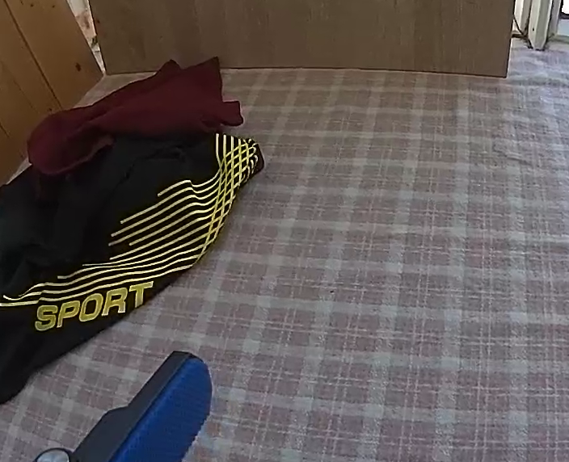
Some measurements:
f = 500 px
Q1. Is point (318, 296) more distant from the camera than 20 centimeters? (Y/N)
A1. Y

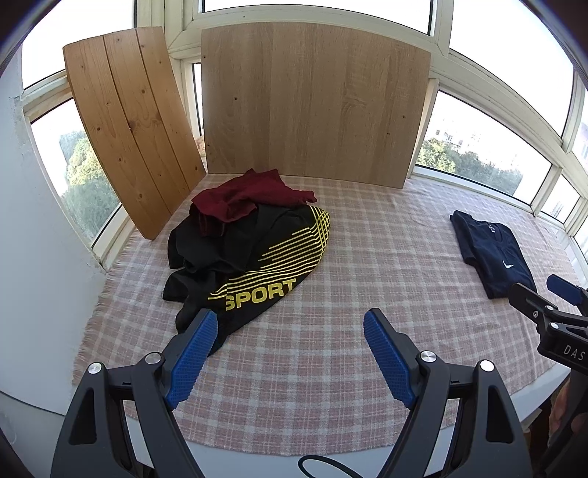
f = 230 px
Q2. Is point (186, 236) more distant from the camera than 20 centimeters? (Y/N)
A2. Y

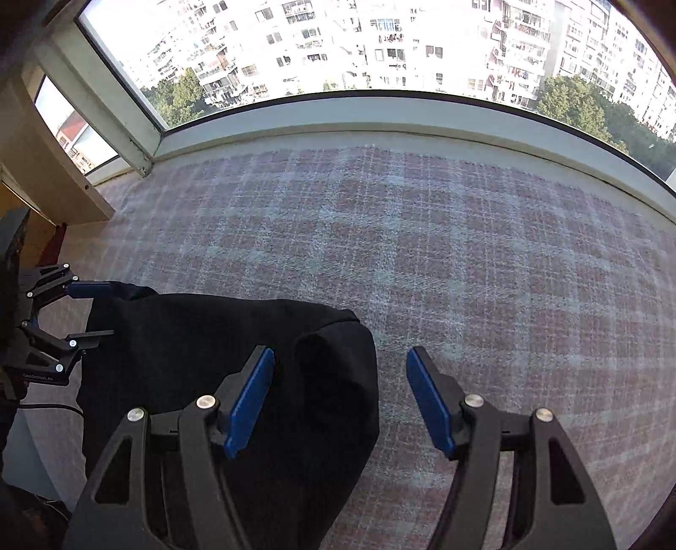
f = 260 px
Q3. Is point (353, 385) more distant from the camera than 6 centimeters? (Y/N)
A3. Y

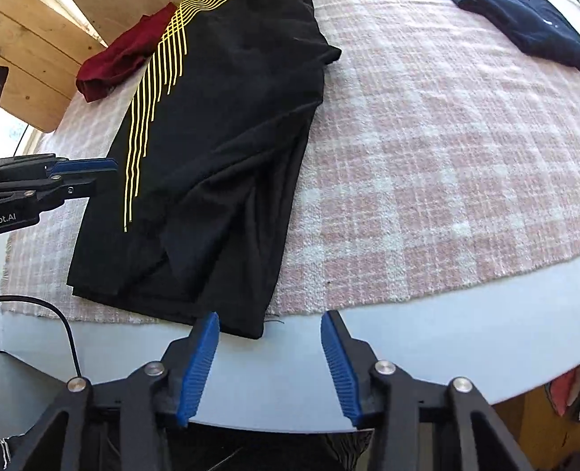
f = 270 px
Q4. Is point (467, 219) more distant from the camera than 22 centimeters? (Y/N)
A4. N

